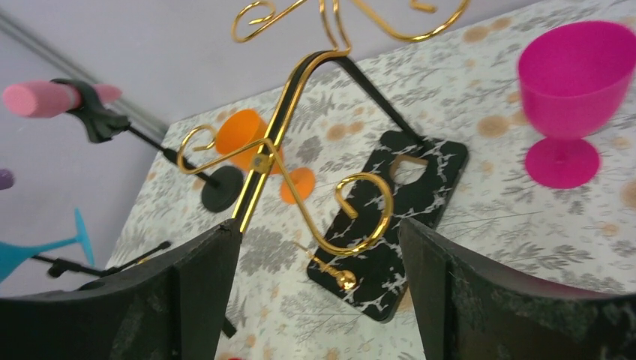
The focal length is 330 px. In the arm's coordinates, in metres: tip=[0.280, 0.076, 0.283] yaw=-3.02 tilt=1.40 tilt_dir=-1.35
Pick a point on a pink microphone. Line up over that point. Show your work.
Pink microphone: pixel (36, 99)
Where the gripper would land: (448, 306)
Offset right in the picture ≈ -0.352 m
Offset up in the picture ≈ 0.206 m
Picture right, in the arm's axes = (cos(yaw), sin(yaw)) = (cos(-3.02), sin(-3.02)) = (-0.993, -0.121)
Picture up, in the arm's axes = (-sin(yaw), cos(yaw)) = (0.121, -0.993)
Move = offset right * picture right + offset up * picture up = -0.352 * (-0.993, -0.121) + 0.206 * (0.121, -0.993) = (0.374, -0.162) m
Goal = tip + move = (0.280, 0.076) + (0.374, -0.162) = (0.654, -0.086) m
Length of the move = sqrt(0.374^2 + (-0.162)^2) = 0.408 m
Lined up before moving (within 0.02 m)? 0.408 >= 0.02, so no
